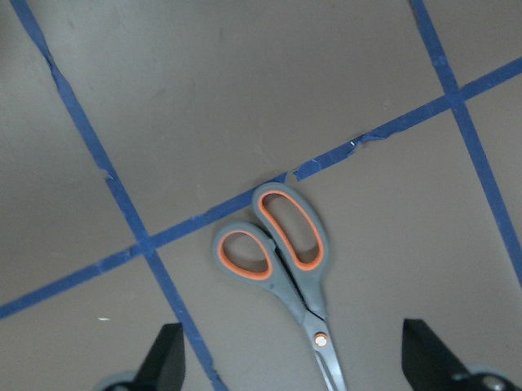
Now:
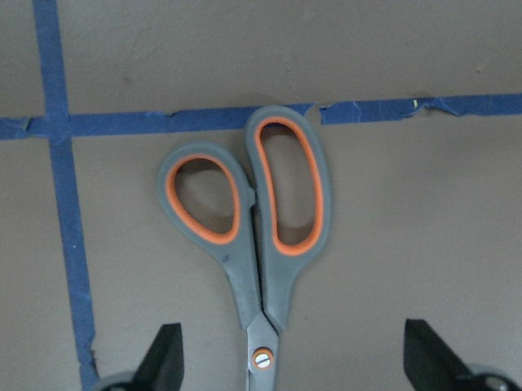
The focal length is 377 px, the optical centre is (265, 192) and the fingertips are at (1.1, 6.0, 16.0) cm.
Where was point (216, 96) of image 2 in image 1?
[228, 192]
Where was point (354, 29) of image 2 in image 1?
[294, 117]
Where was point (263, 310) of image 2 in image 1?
[308, 309]
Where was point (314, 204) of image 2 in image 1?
[313, 233]
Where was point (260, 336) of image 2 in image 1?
[313, 326]
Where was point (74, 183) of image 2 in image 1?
[167, 274]
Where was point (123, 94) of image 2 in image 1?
[174, 213]
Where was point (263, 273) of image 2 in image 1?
[298, 286]
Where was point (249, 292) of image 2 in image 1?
[295, 301]
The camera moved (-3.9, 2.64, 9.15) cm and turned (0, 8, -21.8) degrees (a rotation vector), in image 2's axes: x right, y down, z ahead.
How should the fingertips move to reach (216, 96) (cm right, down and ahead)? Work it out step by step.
Same point in image 1: (228, 192)
Lens distortion: small
Without the rotation = (228, 192) rotated by (0, -8, 21.8) degrees = (178, 168)
Parallax in y = 168 − 96 = 72 px
Pixels from centre = 168 − 192 = -24 px
Depth = (focal length × move down − pixels from centre × move ahead) / parallax = (377 × 2.64 − (-24) × 9.15) / 72 = (995.28 − (-219.6)) / 72 = 1214.88 / 72 = 16.9 cm
Right of the camera = (x − centre x) × depth / focal length = (216 − 265) × 16.9 / 377 = -2.2 cm
Down from the camera = (y − centre y) × depth / focal length = (96 − 192) × 16.9 / 377 = -4.3 cm
From the fingertips = (right, down, depth) − fingertips = (-2.2, -4.3, 16.9) − (1.1, 6.0, 16.0) = (-3.3, -10.3, 0.9) cm
Between the fingers? no
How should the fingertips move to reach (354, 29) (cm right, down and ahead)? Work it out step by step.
Same point in image 1: (294, 117)
Lens distortion: small
Without the rotation = (294, 117) rotated by (0, -8, 21.8) degrees = (268, 124)
Parallax in y = 124 − 29 = 95 px
Pixels from centre = 124 − 192 = -68 px
Depth = (focal length × move down − pixels from centre × move ahead) / parallax = (377 × 2.64 − (-68) × 9.15) / 95 = (995.28 − (-622.2)) / 95 = 1617.48 / 95 = 17.0 cm
Right of the camera = (x − centre x) × depth / focal length = (354 − 265) × 17.0 / 377 = 4.0 cm
Down from the camera = (y − centre y) × depth / focal length = (29 − 192) × 17.0 / 377 = -7.4 cm
From the fingertips = (right, down, depth) − fingertips = (4.0, -7.4, 17.0) − (1.1, 6.0, 16.0) = (2.9, -13.4, 1.0) cm
Between the fingers? no
